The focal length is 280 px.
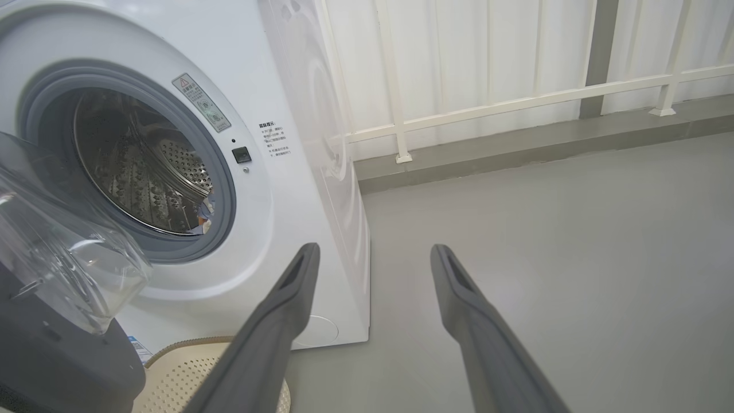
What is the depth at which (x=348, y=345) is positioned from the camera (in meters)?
0.607

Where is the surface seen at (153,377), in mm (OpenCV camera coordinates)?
(-400, 330, 509)

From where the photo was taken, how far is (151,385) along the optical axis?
505 millimetres

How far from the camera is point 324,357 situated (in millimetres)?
596

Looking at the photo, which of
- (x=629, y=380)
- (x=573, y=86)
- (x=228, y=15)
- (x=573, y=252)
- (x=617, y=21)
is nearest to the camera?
(x=228, y=15)

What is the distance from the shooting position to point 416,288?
707mm

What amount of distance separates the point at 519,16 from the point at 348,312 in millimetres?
1135

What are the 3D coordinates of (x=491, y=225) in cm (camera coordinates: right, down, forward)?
(39.8, 6.5, 86.4)

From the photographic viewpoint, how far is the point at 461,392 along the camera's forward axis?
1.539 ft

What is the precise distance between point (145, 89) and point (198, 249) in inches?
10.55

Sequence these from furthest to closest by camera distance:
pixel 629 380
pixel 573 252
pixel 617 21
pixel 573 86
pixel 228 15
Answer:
1. pixel 573 86
2. pixel 617 21
3. pixel 573 252
4. pixel 629 380
5. pixel 228 15

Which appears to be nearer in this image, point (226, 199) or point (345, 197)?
point (226, 199)

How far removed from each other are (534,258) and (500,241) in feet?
0.341

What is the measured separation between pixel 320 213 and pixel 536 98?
1.093 meters

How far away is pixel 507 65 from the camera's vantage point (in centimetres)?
104.3

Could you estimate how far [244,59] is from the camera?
32.6 centimetres

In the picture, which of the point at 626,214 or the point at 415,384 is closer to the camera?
the point at 415,384

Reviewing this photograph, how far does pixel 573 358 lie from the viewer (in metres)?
0.472

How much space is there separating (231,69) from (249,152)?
0.366ft

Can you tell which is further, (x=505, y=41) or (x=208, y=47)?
(x=505, y=41)

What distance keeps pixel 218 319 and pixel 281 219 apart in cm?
28.6

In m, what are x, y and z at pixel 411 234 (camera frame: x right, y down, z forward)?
(0.153, 0.097, 0.903)

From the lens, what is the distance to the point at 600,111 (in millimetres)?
1128
